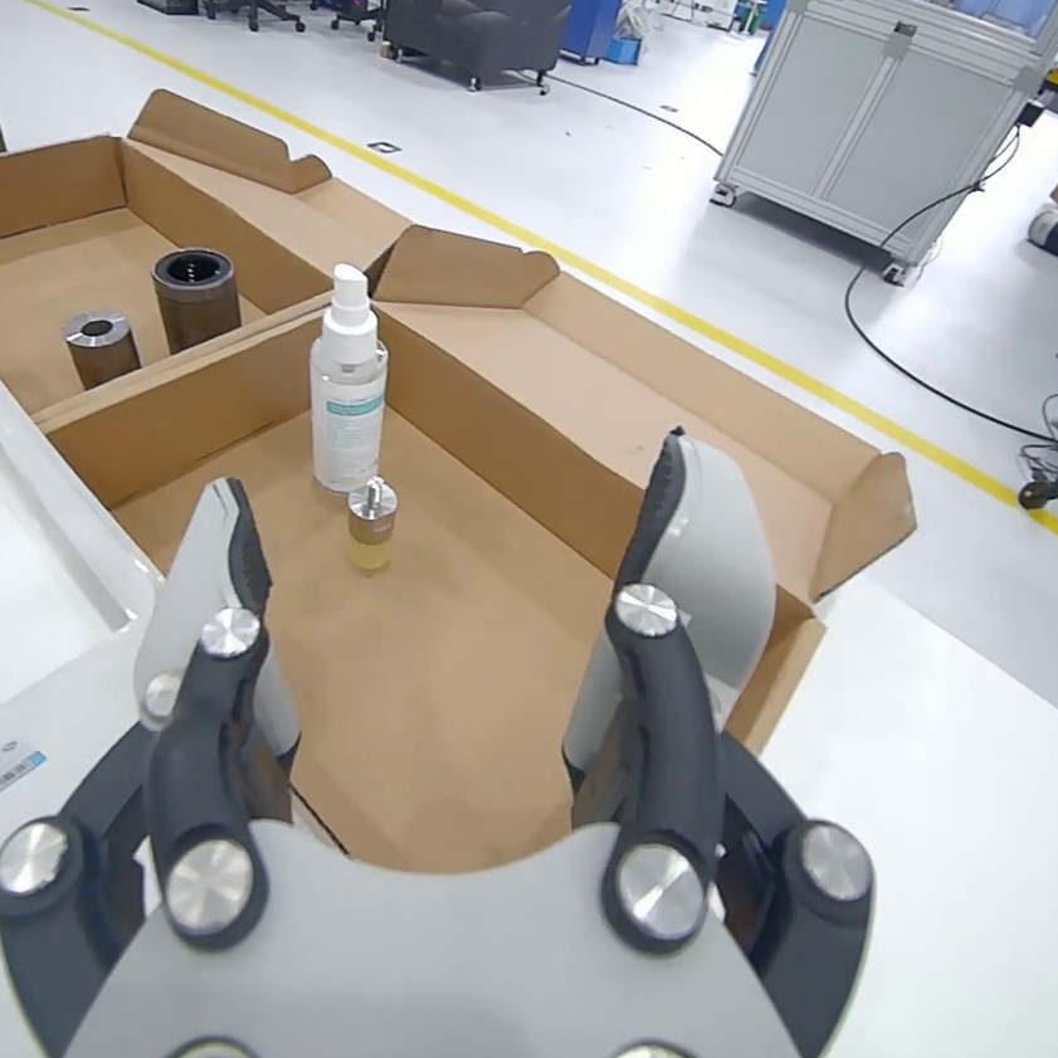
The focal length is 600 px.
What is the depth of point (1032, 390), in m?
1.991
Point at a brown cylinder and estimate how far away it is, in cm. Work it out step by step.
Position in the image: (195, 284)
Endpoints: (158, 306), (237, 287)
Size in the image = √((237 − 158)² + (306 − 287)²) = 81 px
True size ≈ 5.0 cm
Distance from the camera = focal length × true size / size in the image = 600 × 5.0 / 81 = 37.0 cm
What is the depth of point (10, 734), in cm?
18.9
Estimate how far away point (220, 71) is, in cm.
294.3
